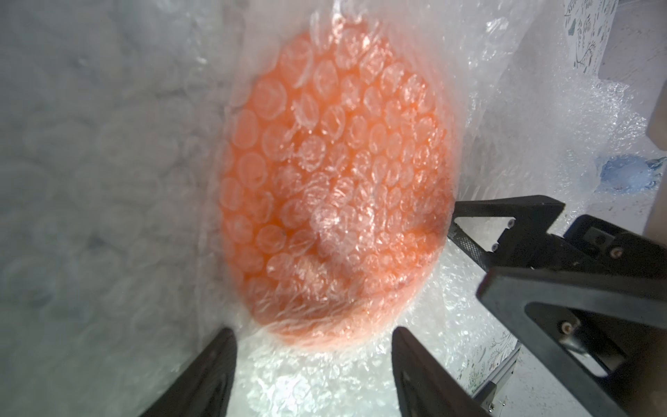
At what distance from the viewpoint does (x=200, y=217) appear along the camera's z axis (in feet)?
0.250

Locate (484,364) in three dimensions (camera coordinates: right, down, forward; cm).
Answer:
(24.3, 21.8, 34.3)

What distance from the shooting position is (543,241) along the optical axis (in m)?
0.151

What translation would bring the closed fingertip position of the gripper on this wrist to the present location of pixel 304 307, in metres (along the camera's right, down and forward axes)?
(-0.007, -0.009, 0.008)

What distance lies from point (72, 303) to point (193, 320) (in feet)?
0.105

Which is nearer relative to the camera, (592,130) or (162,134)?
(162,134)

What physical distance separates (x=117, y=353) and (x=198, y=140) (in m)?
0.065

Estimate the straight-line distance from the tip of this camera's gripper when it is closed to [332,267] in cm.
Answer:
2.7

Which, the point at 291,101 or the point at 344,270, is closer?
the point at 291,101

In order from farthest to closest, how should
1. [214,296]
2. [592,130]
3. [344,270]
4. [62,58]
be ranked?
1. [592,130]
2. [344,270]
3. [214,296]
4. [62,58]

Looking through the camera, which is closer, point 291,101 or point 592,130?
point 291,101

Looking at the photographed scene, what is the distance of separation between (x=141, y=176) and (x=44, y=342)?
0.153 ft

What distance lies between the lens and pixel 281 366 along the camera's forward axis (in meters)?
0.109

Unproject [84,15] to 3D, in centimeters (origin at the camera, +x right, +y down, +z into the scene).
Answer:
(-5.5, -4.2, 5.4)

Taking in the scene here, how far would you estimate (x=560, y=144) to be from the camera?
0.316m

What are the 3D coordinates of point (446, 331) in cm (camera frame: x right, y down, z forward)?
(12.0, 11.1, 22.1)

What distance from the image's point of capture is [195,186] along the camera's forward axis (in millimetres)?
73

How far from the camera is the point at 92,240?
0.062 metres

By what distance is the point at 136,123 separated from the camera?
0.063 metres

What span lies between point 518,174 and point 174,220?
0.998 feet

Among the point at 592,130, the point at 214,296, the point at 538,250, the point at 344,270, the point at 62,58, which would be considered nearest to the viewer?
the point at 62,58

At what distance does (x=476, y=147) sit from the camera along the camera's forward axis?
0.574 feet

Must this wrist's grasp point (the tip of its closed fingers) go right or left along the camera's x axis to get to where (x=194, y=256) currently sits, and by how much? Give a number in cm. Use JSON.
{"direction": "left", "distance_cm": 4.2}

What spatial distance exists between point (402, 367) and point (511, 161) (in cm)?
22.7

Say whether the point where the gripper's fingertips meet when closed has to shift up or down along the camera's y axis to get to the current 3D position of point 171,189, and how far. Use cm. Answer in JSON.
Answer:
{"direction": "up", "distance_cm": 5.5}

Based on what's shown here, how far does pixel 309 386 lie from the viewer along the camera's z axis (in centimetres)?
12.3

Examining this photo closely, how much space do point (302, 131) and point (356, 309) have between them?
0.089m
